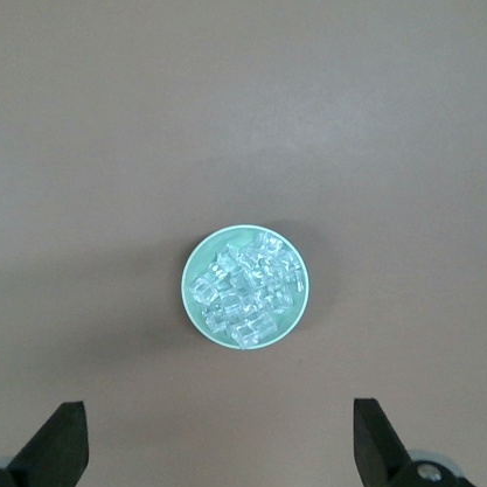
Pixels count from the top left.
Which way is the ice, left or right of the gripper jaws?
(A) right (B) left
A
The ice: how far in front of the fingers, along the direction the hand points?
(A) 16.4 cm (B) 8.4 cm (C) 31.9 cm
C
